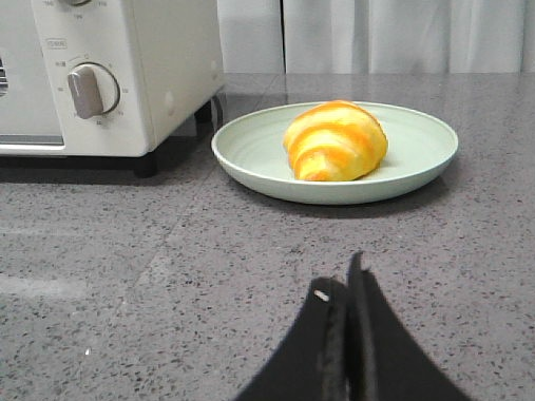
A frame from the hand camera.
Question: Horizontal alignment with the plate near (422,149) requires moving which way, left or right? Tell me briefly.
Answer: Right, as far as I can tell.

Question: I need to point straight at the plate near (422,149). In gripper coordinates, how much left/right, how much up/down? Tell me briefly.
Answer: Go 7.0 cm to the right and 6.6 cm down.

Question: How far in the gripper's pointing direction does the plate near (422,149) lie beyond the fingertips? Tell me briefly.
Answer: Roughly 32.7 cm.

